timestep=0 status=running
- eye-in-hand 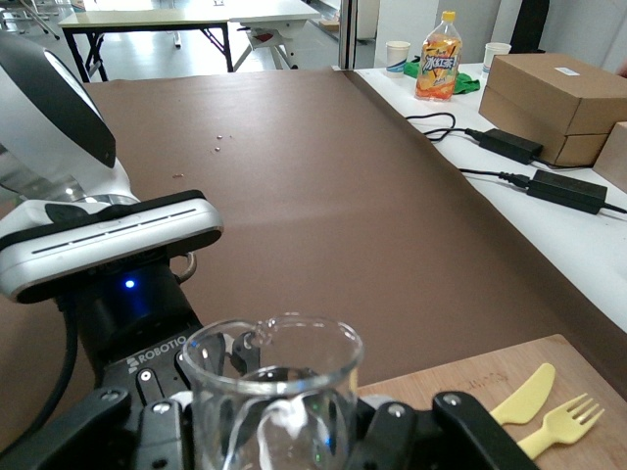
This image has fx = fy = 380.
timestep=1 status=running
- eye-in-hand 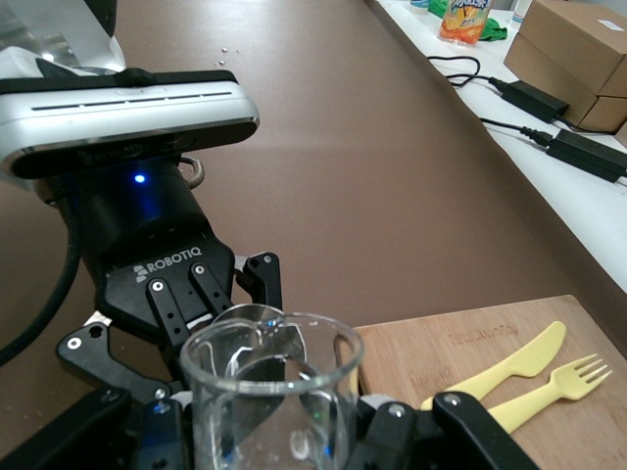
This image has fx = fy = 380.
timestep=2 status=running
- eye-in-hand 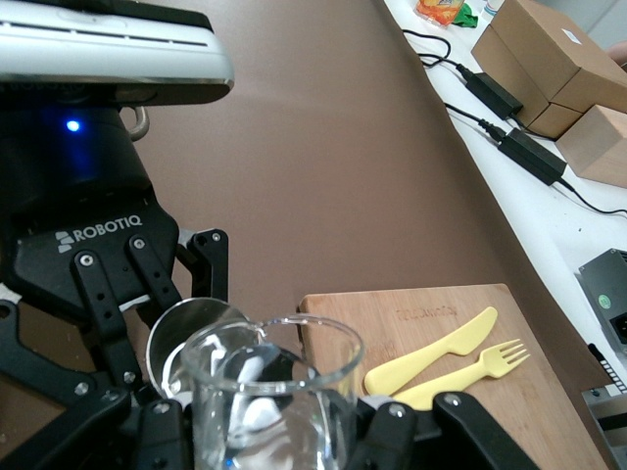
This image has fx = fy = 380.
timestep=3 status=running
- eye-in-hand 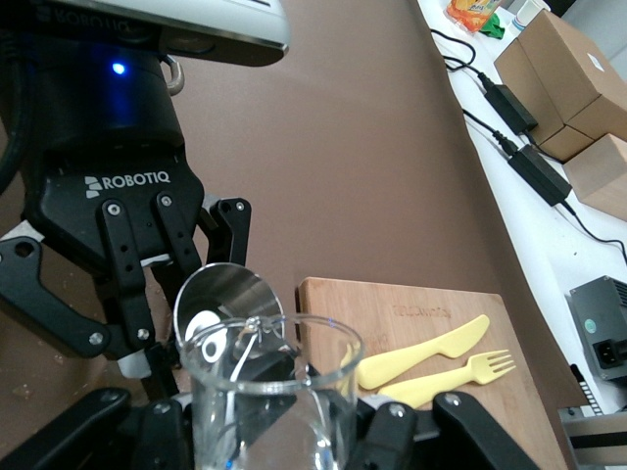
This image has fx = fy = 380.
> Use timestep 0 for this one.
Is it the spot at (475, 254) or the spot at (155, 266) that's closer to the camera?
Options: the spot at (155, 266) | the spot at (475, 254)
the spot at (155, 266)
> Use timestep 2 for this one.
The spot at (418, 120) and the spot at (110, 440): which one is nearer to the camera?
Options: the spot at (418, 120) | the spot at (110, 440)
the spot at (110, 440)
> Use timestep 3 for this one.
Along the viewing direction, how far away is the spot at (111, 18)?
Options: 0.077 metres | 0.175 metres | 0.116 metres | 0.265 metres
0.116 metres
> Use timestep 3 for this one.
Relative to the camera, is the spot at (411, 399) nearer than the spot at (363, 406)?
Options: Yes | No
No
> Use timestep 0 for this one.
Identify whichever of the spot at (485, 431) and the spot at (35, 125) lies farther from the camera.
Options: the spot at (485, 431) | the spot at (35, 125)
the spot at (35, 125)
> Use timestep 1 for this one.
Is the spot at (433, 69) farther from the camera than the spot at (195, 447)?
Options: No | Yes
Yes
